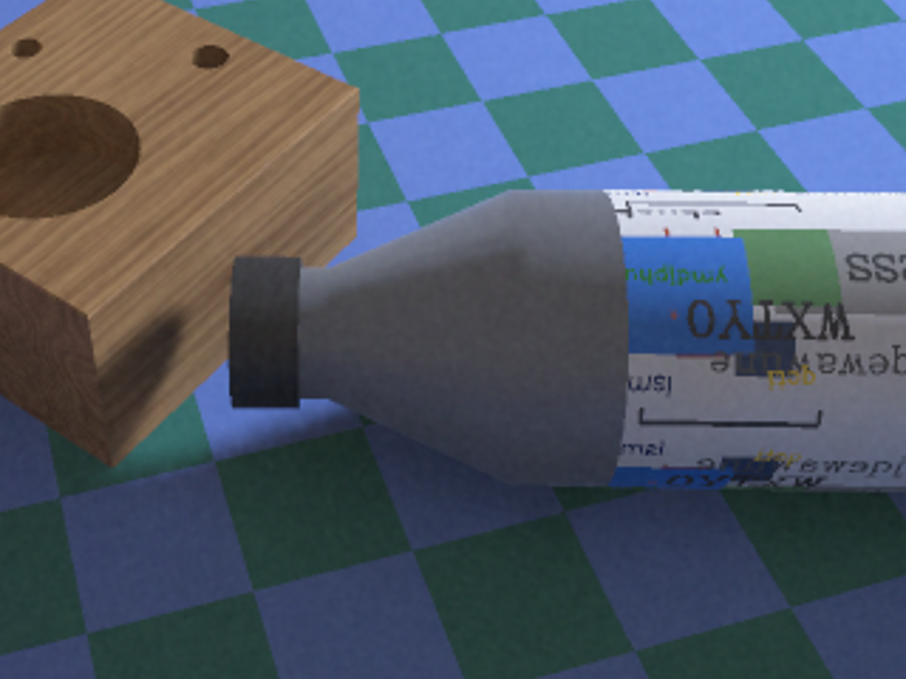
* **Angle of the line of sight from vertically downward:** 42 degrees
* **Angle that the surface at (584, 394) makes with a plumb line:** 27 degrees
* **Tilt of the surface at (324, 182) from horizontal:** 90 degrees
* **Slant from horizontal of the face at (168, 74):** 0 degrees
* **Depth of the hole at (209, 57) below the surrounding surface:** 0.2 in
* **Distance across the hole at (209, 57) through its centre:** 0.3 in
